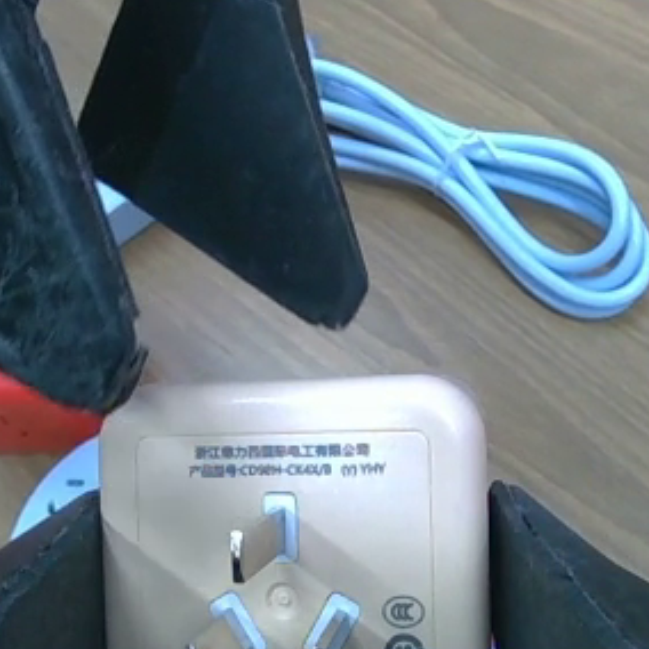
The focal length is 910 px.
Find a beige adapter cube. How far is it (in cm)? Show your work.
Location: (293, 570)
Edge pixels: (105, 603), (487, 594)
Size in the image = √((487 − 105)² + (603 − 594)²) = 382 px
Actual size ≈ 5.5 cm
Depth = focal length × actual size ÷ size in the image = 910 × 5.5 ÷ 382 = 13.1 cm
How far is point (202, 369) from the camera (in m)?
0.38
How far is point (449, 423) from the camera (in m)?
0.12
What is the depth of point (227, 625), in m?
0.13
